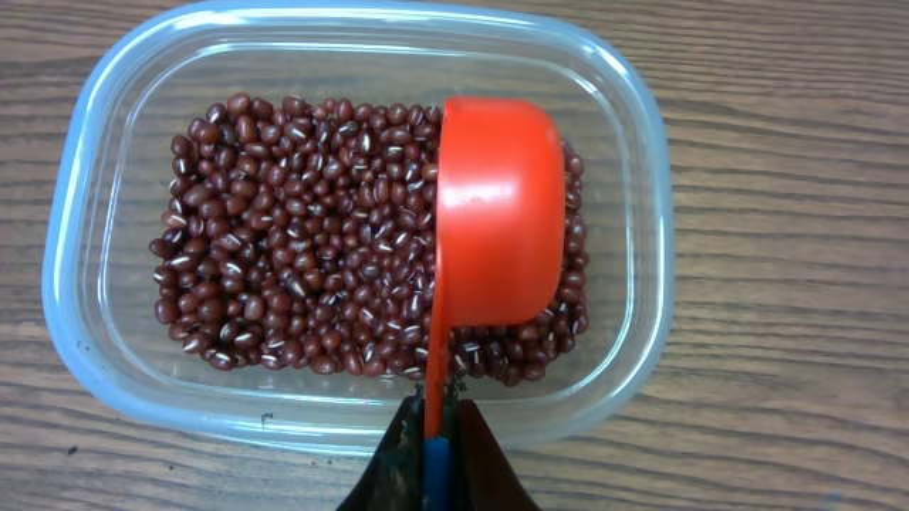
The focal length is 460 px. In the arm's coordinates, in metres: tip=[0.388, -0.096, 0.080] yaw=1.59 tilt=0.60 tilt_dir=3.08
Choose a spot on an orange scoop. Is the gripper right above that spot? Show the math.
Orange scoop: at (500, 206)
Spot straight below the gripper: (440, 379)
Offset right in the picture ≈ 0.010 m
Offset up in the picture ≈ 0.044 m
Picture right, in the arm's axes = (cos(yaw), sin(yaw)) = (cos(1.59), sin(1.59)) = (-0.019, 1.000)
Picture up, in the arm's axes = (-sin(yaw), cos(yaw)) = (-1.000, -0.019)
Move = offset right × picture right + offset up × picture up = 0.010 × (-0.019, 1.000) + 0.044 × (-1.000, -0.019) = (-0.044, 0.009) m
Target = tip + move = (0.388, -0.096) + (-0.044, 0.009) = (0.344, -0.087) m
Length of the move = √((-0.044)² + 0.009²) = 0.045 m
Lined up (within 0.02 m)? 0.045 ≥ 0.02, so no
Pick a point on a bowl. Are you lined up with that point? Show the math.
Bowl: at (379, 51)
Spot straight below the gripper: (440, 379)
Offset right in the picture ≈ -0.027 m
Offset up in the picture ≈ 0.140 m
Picture right, in the arm's axes = (cos(yaw), sin(yaw)) = (cos(1.59), sin(1.59)) = (-0.019, 1.000)
Picture up, in the arm's axes = (-sin(yaw), cos(yaw)) = (-1.000, -0.019)
Move = offset right × picture right + offset up × picture up = -0.027 × (-0.019, 1.000) + 0.140 × (-1.000, -0.019) = (-0.139, -0.030) m
Target = tip + move = (0.388, -0.096) + (-0.139, -0.030) = (0.249, -0.126) m
Length of the move = √((-0.139)² + (-0.030)²) = 0.142 m
Lined up (within 0.02 m)? 0.142 ≥ 0.02, so no
